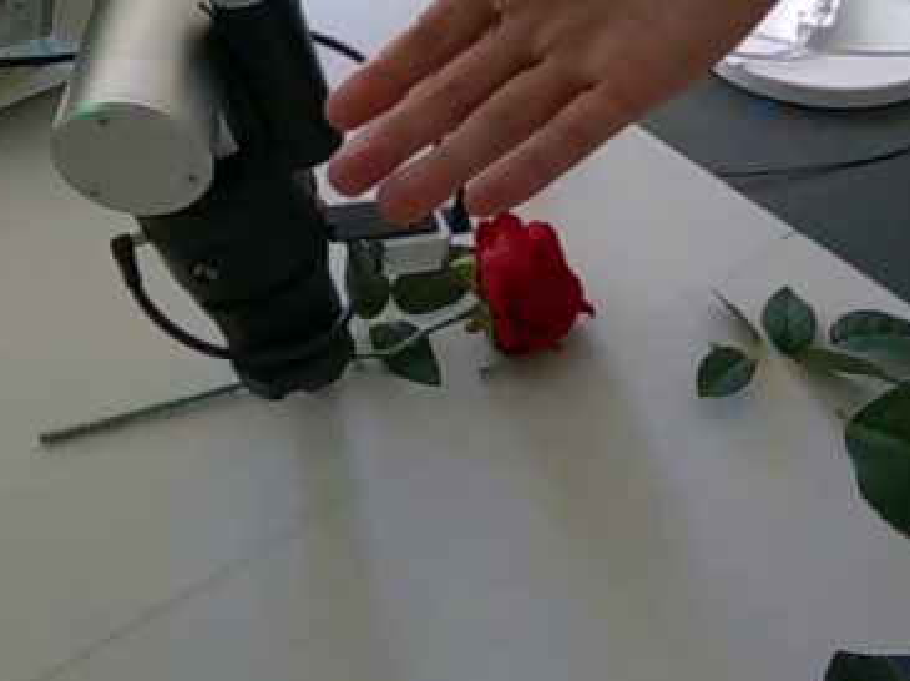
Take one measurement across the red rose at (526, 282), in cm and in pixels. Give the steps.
Actual size ≈ 5.4 cm
Edge pixels: (481, 296), (570, 270)
Size in the image = √((570 - 481)² + (296 - 270)²) = 93 px
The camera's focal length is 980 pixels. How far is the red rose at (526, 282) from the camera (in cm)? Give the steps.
Distance from the camera = focal length × actual size / size in the image = 980 × 5.4 / 93 = 56.9 cm
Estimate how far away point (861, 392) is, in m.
0.557
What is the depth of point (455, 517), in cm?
52.7
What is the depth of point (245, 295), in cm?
47.9
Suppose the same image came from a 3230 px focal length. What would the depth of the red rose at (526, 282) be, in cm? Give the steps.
Distance from the camera = focal length × actual size / size in the image = 3230 × 5.4 / 93 = 187.5 cm
